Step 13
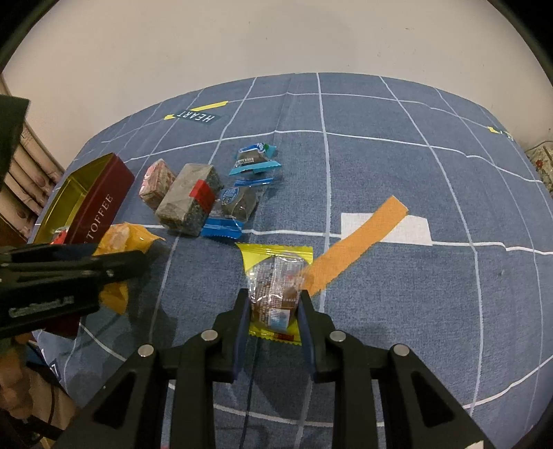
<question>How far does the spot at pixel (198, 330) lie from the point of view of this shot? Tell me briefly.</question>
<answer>About 12.8 cm from the camera.</answer>
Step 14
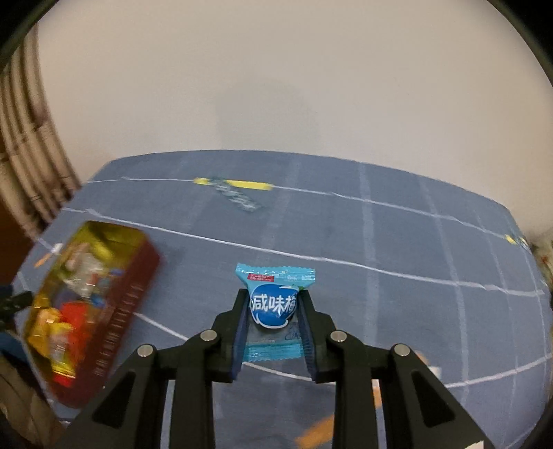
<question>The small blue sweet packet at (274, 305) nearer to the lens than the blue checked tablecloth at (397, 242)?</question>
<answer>Yes.</answer>
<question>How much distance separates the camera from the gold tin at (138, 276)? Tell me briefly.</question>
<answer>Maybe 20.3 cm.</answer>
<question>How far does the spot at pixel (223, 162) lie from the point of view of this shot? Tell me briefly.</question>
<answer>Roughly 40.2 cm.</answer>
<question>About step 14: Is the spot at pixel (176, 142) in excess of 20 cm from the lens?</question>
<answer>Yes.</answer>
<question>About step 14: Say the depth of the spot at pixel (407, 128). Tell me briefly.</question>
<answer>About 28.9 cm from the camera.</answer>
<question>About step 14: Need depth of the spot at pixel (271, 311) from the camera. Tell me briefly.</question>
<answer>10.0 cm from the camera.</answer>
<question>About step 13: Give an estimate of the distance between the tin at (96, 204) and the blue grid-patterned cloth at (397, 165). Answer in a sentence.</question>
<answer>It comes to 32.2 cm.</answer>
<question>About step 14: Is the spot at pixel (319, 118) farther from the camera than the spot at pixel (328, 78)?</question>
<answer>Yes.</answer>
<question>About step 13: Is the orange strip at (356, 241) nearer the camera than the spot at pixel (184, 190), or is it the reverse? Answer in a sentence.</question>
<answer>The orange strip at (356, 241) is nearer the lens.</answer>
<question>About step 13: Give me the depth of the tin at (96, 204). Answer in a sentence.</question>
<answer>I'd say 18.0 cm.</answer>
